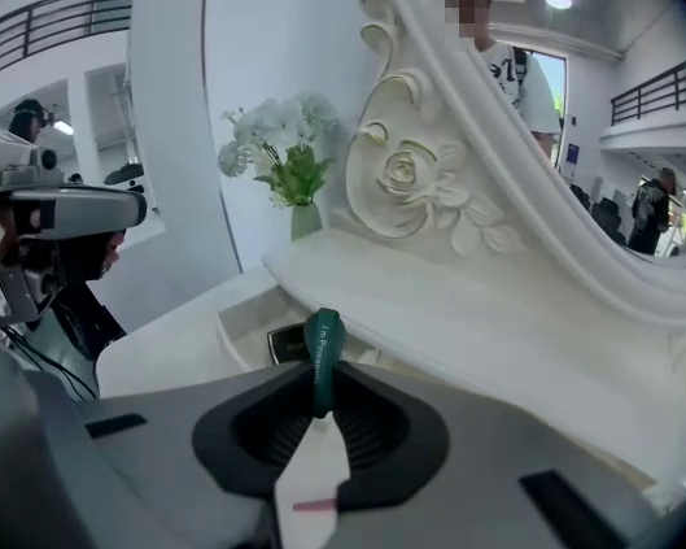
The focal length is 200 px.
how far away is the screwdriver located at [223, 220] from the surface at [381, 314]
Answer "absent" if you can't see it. absent
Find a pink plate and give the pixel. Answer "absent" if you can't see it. absent
